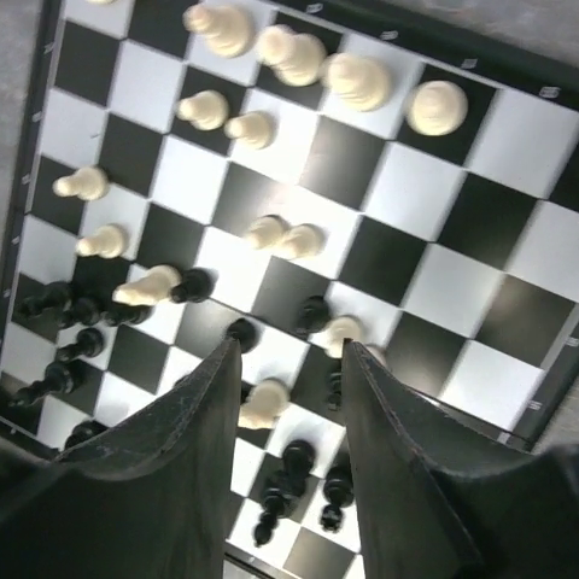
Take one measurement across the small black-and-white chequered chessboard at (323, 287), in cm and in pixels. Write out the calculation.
Actual size ≈ 27.7 cm
Edges: (15, 181), (575, 374)
Size in the image = √((575 − 15)² + (374 − 181)²) = 592 px
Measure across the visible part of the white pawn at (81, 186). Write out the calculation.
Actual size ≈ 2.2 cm
Edges: (62, 196), (105, 176)
Size in the image = √((105 − 62)² + (196 − 176)²) = 47 px
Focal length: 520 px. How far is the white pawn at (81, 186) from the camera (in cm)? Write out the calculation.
Depth = focal length × actual size ÷ size in the image = 520 × 2.2 ÷ 47 = 24.3 cm
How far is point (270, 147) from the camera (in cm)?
22.2
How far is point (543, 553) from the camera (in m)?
0.04
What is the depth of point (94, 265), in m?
0.26
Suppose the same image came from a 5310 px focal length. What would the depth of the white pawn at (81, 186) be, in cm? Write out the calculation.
Depth = focal length × actual size ÷ size in the image = 5310 × 2.2 ÷ 47 = 248.6 cm
